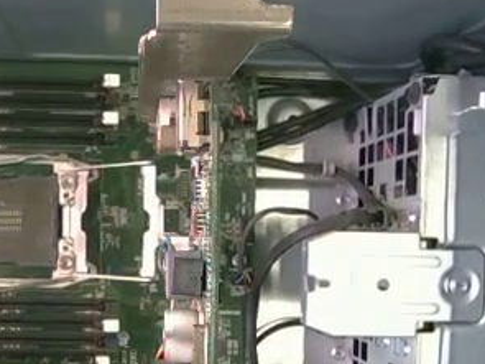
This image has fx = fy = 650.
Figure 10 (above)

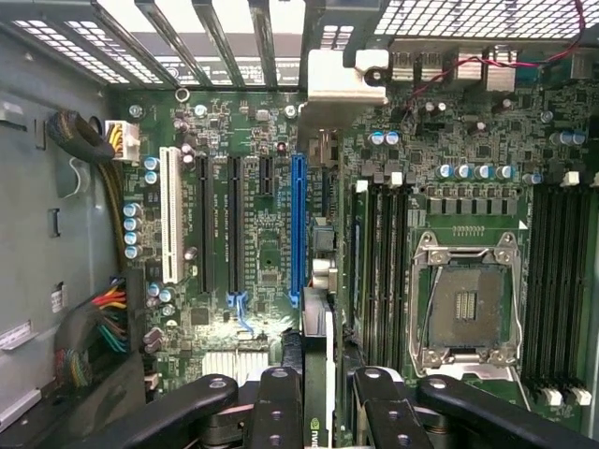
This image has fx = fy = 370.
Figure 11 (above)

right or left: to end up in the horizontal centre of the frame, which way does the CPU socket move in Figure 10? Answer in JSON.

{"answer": "right"}

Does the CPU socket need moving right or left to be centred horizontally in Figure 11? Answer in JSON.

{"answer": "left"}

